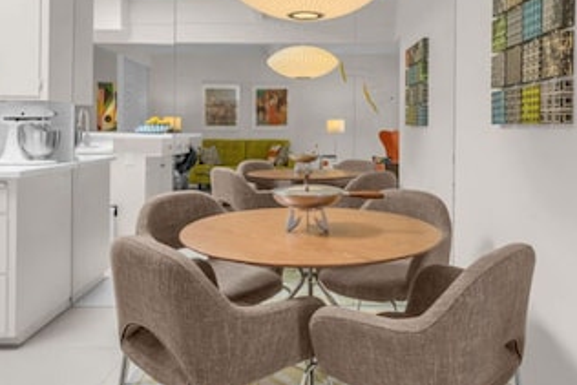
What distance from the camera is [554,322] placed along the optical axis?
210 centimetres

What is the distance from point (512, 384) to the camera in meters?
2.53

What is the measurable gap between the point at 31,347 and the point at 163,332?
1829 mm

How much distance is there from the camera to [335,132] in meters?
4.07

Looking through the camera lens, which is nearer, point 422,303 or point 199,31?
point 422,303

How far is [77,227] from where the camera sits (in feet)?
11.6

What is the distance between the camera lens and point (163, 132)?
3545 mm

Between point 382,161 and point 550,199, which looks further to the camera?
point 382,161

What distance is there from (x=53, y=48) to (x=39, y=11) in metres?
0.23

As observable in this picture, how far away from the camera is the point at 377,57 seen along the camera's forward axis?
420 cm

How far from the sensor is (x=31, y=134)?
3.21m

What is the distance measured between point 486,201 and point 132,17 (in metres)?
2.82

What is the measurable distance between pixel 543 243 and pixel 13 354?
275cm

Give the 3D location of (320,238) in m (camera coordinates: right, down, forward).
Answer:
(0.13, 0.16, 1.94)

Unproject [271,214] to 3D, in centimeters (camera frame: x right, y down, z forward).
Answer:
(-8, 9, 243)

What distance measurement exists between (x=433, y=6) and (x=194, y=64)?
75.2 inches

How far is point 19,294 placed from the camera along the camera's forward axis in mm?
2910

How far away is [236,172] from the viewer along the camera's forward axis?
3.55 metres

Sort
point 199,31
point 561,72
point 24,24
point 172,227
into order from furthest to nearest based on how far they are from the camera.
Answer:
point 199,31
point 24,24
point 172,227
point 561,72

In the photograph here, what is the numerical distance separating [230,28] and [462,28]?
2.02 m

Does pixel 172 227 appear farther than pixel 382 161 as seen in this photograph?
No

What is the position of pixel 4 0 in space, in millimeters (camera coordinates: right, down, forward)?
(-1745, -1193, 2985)

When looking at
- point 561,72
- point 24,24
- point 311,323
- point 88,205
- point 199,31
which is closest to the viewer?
point 311,323
